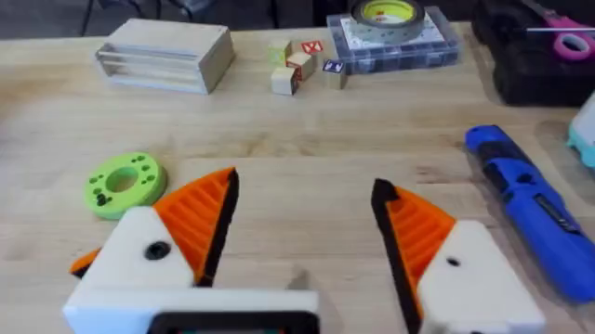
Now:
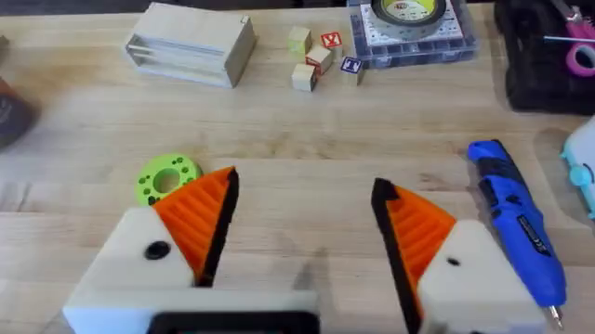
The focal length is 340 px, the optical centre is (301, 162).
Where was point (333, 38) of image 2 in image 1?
[313, 45]
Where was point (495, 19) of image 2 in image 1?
[475, 32]
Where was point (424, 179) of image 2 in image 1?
[421, 172]
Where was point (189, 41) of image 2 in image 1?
[164, 47]
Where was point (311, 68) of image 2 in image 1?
[292, 69]
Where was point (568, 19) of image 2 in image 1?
[546, 15]
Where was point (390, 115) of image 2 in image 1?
[378, 113]
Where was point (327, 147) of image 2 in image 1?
[310, 145]
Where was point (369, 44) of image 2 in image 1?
[351, 48]
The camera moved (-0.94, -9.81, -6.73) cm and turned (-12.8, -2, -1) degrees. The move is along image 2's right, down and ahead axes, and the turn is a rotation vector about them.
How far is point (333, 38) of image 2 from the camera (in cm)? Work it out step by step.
In image 1: (313, 45)
Lens distortion: small
With the camera's turn undone = (313, 45) rotated by (12.8, 2, 1) degrees = (330, -49)
Shift in y = -49 − 38 = -87 px
Pixels from centre = -49 − 162 = -211 px
Depth = (focal length × move down − pixels from centre × move ahead) ÷ shift = (340 × (-9.81) − (-211) × (-6.73)) ÷ (-87) = (-3335.4 − 1420.03) ÷ (-87) = -4755.43 ÷ (-87) = 54.7 cm
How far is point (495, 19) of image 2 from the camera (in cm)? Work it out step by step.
In image 1: (475, 32)
Lens distortion: small
With the camera's turn undone = (475, 32) rotated by (12.8, 2, 1) degrees = (516, -65)
Shift in y = -65 − 19 = -84 px
Pixels from centre = -65 − 162 = -227 px
Depth = (focal length × move down − pixels from centre × move ahead) ÷ shift = (340 × (-9.81) − (-227) × (-6.73)) ÷ (-84) = (-3335.4 − 1527.71) ÷ (-84) = -4863.11 ÷ (-84) = 57.9 cm
